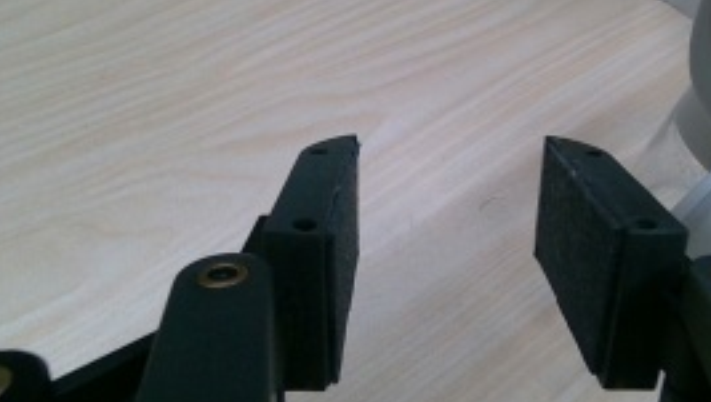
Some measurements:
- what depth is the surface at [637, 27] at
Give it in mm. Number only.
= 291
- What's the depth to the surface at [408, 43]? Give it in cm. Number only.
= 27.2
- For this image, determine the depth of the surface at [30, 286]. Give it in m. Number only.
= 0.196
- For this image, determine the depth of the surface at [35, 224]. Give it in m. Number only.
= 0.209
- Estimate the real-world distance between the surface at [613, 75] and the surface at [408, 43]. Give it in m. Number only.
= 0.101
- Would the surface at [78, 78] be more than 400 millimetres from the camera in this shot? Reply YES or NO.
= NO.
